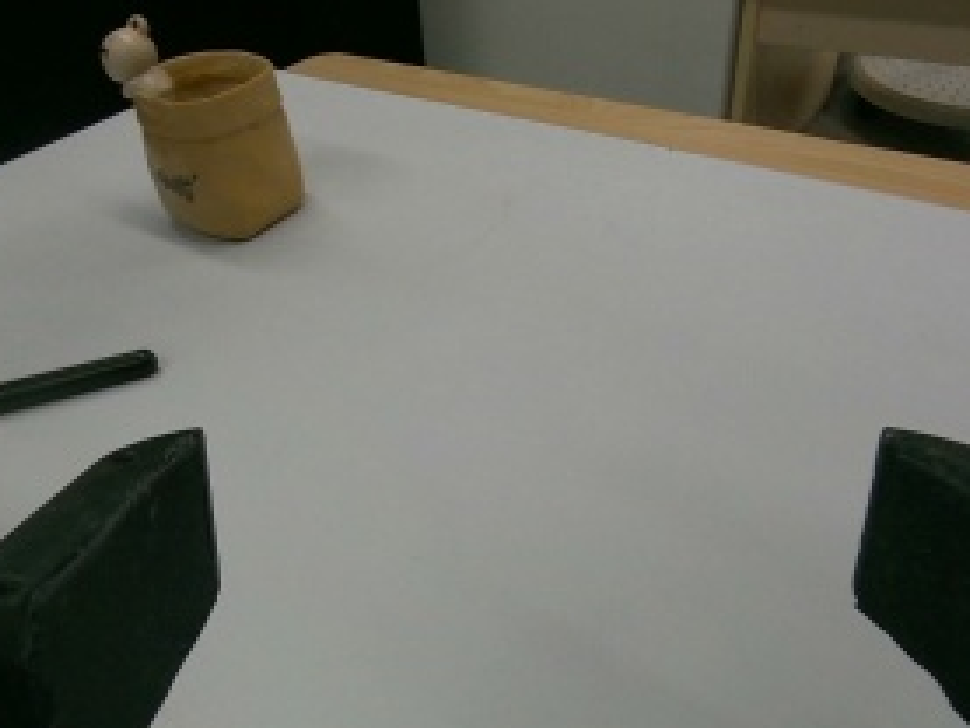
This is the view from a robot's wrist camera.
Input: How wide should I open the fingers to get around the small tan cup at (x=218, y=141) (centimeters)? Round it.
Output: 7
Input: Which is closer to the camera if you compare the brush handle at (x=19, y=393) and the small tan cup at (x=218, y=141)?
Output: brush handle
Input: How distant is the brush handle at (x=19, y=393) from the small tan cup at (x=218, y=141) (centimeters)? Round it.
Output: 15
